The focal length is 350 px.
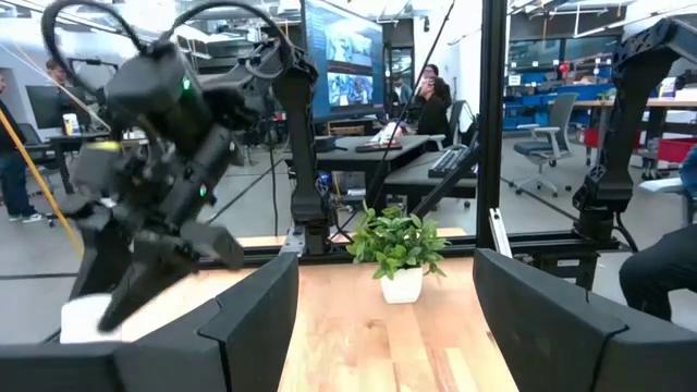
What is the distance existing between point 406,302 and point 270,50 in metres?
0.454

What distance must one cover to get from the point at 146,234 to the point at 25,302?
3.014 metres

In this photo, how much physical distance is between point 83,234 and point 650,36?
82.9 centimetres

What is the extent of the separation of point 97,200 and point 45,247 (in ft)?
13.290

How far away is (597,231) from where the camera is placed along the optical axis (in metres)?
0.736

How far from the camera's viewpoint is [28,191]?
418.6cm

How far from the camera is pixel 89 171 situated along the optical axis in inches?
10.65

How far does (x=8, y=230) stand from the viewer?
3824mm

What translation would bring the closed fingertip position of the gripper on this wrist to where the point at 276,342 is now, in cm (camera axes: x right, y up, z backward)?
(-2.8, -1.5, 2.6)

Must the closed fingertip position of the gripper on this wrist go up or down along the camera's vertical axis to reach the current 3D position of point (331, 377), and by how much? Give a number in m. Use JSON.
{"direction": "down", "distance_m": 0.208}

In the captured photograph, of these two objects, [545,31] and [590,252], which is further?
[545,31]

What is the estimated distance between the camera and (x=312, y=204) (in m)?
0.723

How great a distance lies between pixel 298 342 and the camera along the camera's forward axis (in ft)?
1.690

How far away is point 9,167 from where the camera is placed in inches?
154.12

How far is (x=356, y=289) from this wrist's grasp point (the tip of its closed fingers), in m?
0.564

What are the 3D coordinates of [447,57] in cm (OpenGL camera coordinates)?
(125.3, 186.8, -459.6)

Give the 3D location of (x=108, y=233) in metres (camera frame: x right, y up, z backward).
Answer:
(-0.215, -0.030, -0.309)

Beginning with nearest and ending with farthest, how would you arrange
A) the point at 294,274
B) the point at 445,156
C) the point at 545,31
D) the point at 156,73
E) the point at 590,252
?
the point at 294,274, the point at 156,73, the point at 590,252, the point at 445,156, the point at 545,31

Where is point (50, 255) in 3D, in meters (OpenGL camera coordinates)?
(-2.687, -0.496, -3.114)

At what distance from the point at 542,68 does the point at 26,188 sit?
6573 millimetres

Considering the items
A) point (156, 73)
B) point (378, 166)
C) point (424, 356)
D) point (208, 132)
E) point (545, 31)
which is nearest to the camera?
point (156, 73)

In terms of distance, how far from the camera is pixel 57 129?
3.824 metres

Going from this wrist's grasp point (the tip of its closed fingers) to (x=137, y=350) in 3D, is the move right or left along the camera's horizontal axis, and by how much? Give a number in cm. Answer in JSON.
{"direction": "left", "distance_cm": 3.4}

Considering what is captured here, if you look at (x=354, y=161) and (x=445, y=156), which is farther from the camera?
(x=445, y=156)

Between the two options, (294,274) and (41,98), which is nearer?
(294,274)

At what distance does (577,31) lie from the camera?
14.844 feet

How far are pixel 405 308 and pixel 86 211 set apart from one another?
1.502 feet
